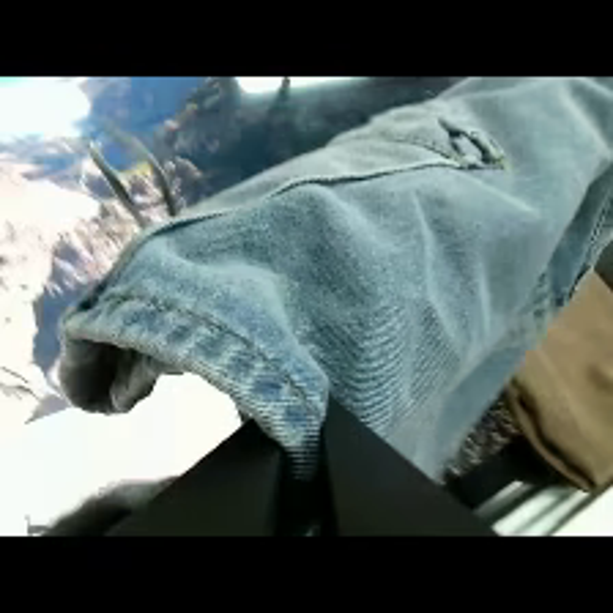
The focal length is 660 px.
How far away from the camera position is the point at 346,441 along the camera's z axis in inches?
5.42

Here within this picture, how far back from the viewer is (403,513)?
0.107 meters

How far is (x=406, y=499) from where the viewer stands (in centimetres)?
11.1
